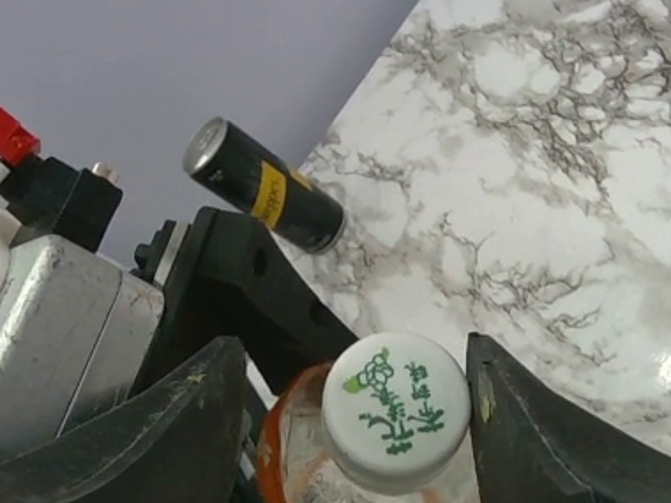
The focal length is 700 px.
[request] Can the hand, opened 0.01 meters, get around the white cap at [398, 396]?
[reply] Nope.
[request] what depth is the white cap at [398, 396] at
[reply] 0.135 meters.
